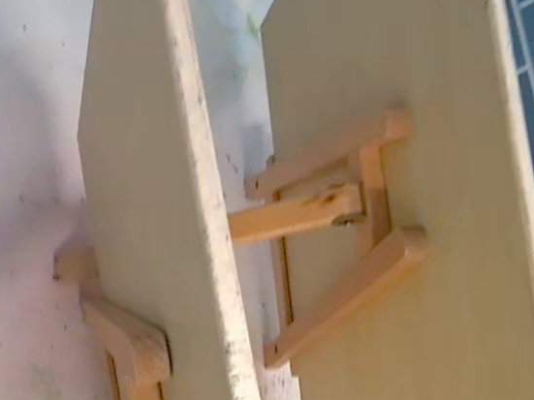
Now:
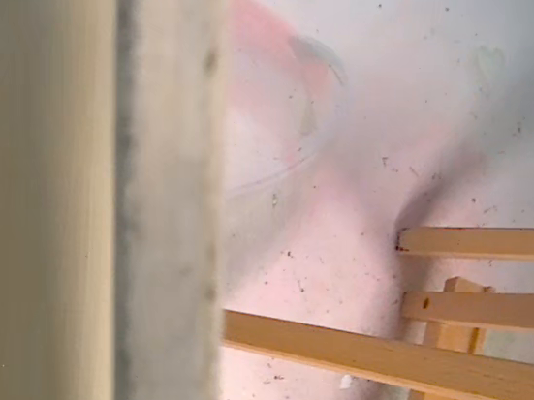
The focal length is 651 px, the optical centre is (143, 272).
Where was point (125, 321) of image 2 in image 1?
moved
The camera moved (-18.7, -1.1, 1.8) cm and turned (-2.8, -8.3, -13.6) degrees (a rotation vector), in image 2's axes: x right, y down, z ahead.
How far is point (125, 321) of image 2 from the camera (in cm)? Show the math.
Match in image 1: it moved, so can't triangulate
Depth by eye ≈ 6.1 cm
